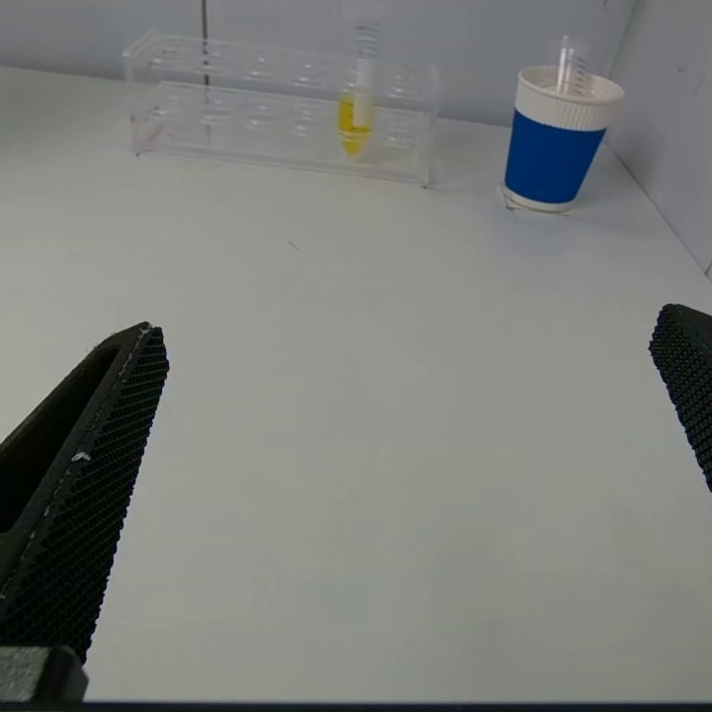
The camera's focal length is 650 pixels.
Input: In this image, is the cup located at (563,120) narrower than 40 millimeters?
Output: nope
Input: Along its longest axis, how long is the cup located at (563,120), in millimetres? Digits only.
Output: 90
